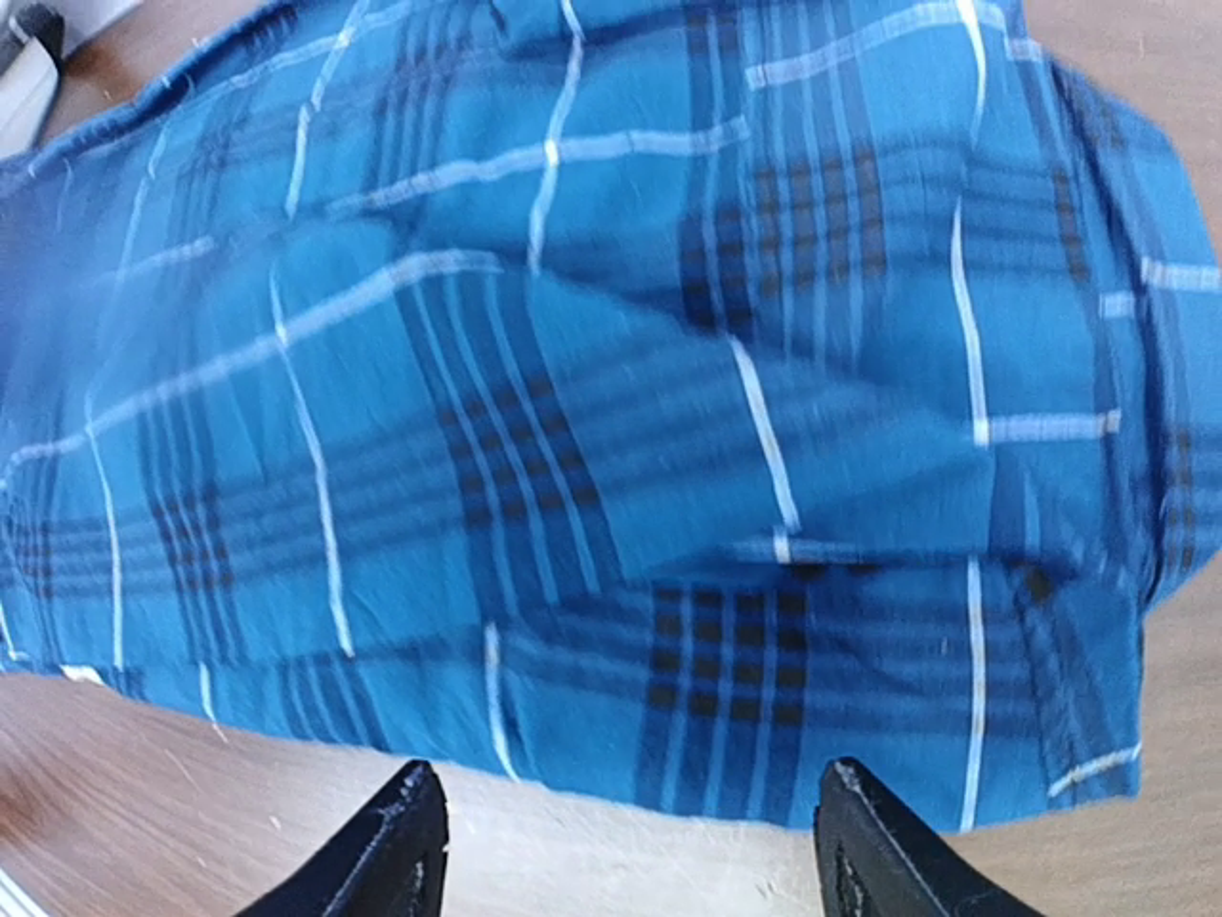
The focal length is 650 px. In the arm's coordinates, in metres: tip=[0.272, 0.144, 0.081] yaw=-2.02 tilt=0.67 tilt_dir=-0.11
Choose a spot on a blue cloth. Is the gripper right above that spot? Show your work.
Blue cloth: pixel (663, 405)
Spot straight below the gripper: (691, 729)
Error right in the picture: about -0.003 m
Error up in the picture: about 0.077 m
Picture right, in the arm's axes = (cos(yaw), sin(yaw)) = (cos(-2.02), sin(-2.02)) = (-0.434, -0.901)
Picture up, in the arm's axes = (-sin(yaw), cos(yaw)) = (0.901, -0.434)
Move = error right * picture right + error up * picture up = -0.003 * (-0.434, -0.901) + 0.077 * (0.901, -0.434) = (0.071, -0.031) m
Target = tip + move = (0.272, 0.144) + (0.071, -0.031) = (0.343, 0.113) m
Length of the move = sqrt(0.071^2 + (-0.031)^2) = 0.077 m
Lined up (within 0.02 m)? 0.077 >= 0.02, so no
